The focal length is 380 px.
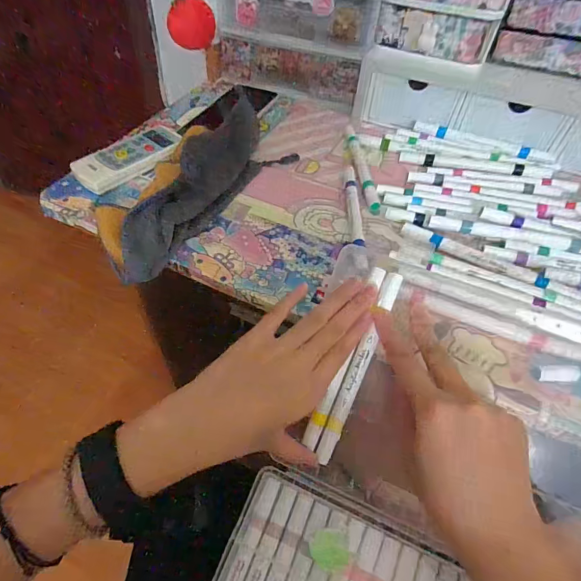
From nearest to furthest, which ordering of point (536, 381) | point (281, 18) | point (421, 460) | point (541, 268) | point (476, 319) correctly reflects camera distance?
point (421, 460)
point (536, 381)
point (476, 319)
point (541, 268)
point (281, 18)

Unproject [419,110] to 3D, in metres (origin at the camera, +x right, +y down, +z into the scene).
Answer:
(0.159, -0.223, 0.509)

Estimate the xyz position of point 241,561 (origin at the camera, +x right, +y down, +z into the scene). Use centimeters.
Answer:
(-3.9, 21.2, 28.2)

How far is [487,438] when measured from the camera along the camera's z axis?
0.737 feet

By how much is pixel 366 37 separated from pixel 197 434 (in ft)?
1.68

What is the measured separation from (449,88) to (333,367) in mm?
398

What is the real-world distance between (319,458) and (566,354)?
0.692 feet

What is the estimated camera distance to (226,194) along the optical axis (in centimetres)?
42.2

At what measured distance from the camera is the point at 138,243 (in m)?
0.34

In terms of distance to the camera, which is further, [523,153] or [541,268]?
[523,153]

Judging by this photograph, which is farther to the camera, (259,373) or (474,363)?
(474,363)

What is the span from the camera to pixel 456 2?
0.45 m

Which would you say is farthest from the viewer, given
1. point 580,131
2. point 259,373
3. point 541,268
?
point 580,131

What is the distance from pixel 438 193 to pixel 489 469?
30.4cm

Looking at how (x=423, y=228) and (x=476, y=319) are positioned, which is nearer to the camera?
(x=476, y=319)

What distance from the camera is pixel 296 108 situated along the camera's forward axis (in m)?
0.58

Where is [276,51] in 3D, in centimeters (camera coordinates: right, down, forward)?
(-2.4, -33.8, 56.7)

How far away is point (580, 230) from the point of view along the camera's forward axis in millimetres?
410

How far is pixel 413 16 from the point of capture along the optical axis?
1.549 feet

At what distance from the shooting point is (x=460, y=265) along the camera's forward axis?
1.206 ft

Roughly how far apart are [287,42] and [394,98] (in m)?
0.17

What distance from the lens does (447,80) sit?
0.49 metres

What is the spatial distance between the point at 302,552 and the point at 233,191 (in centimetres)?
35.4
